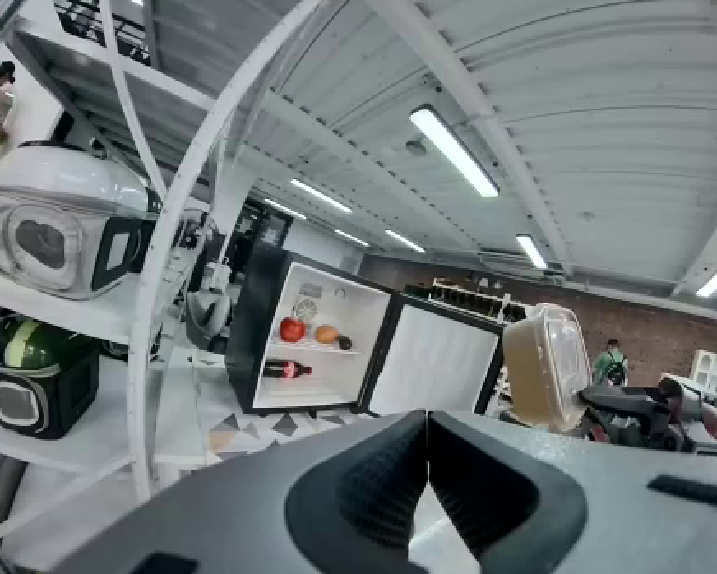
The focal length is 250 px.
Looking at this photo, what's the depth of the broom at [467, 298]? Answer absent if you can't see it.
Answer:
absent
